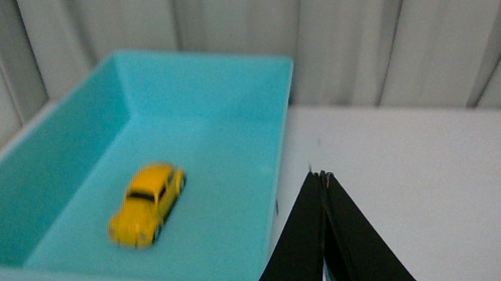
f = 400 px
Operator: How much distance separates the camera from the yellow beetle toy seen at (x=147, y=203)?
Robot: Looks like 38.7 centimeters.
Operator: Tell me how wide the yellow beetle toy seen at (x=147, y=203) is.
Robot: It measures about 4.5 centimeters.
